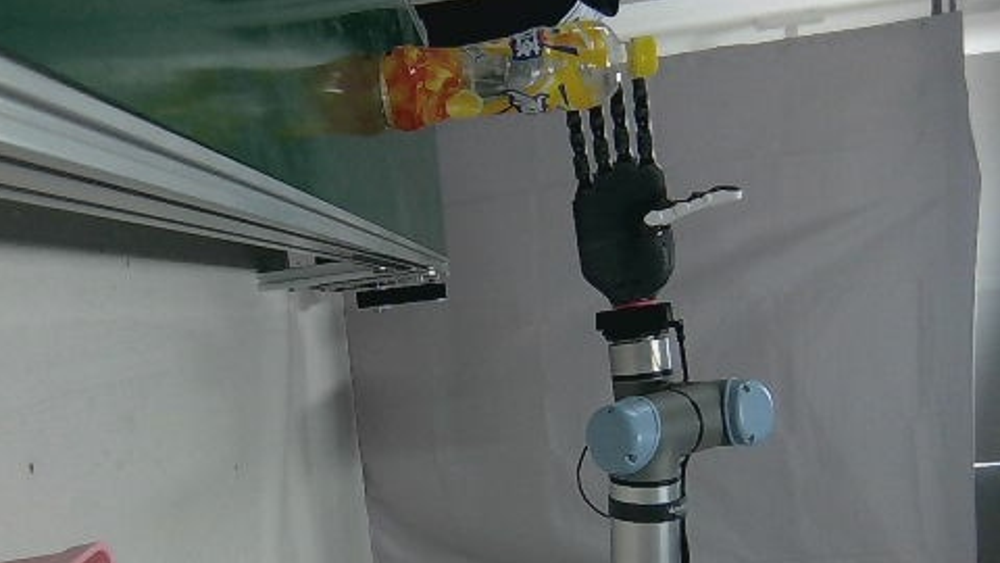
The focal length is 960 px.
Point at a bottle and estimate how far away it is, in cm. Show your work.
Location: (571, 65)
Edge pixels: (513, 37), (524, 111)
Apparent span = √((524 − 513)² + (111 − 37)²) = 75 px
Actual span ≈ 6.7 cm
Depth = focal length × actual span / apparent span = 960 × 6.7 / 75 = 85.8 cm
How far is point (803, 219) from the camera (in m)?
1.407
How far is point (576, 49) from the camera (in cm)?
88.7
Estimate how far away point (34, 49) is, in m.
0.226
